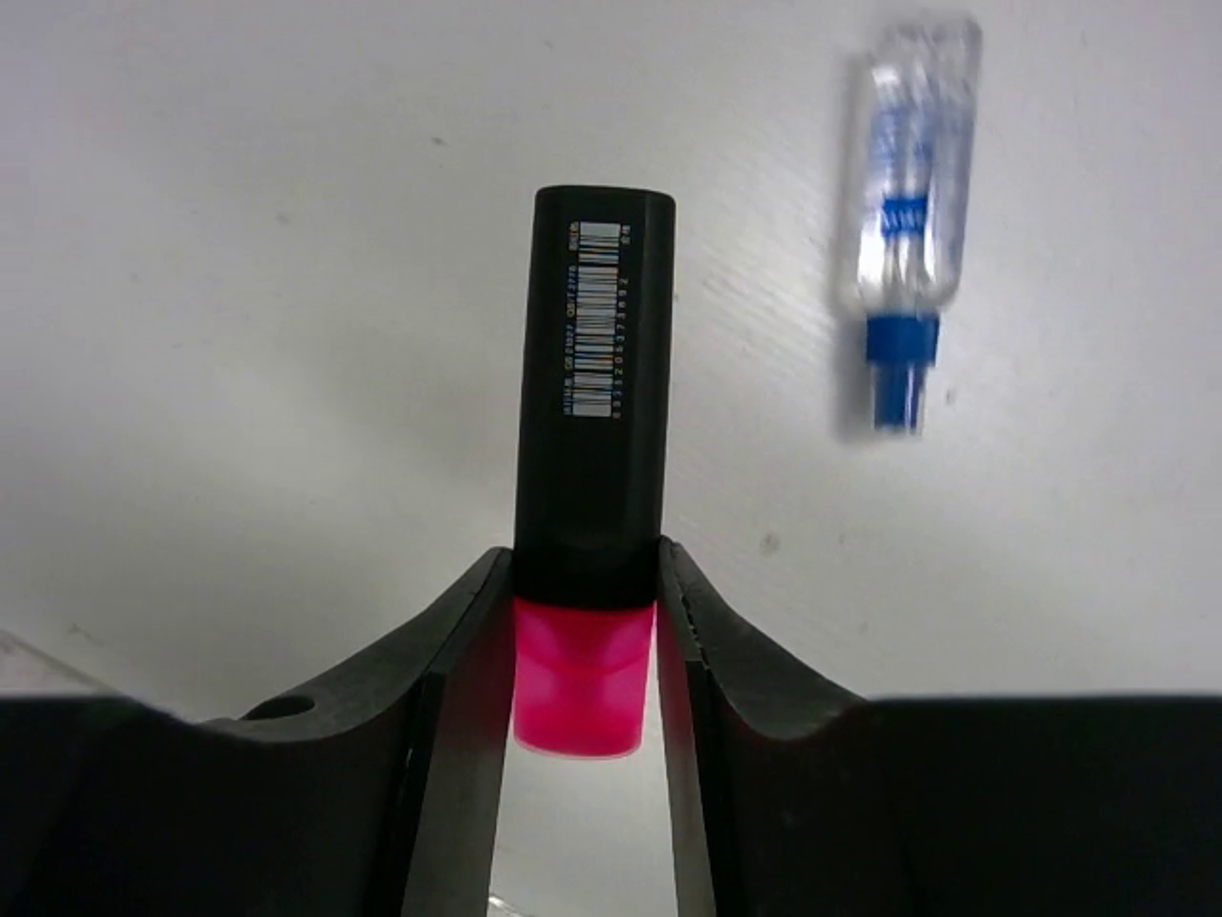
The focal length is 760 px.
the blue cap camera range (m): 0.241
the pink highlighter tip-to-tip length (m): 0.102
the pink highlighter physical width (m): 0.026
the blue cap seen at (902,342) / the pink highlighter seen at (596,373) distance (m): 0.149
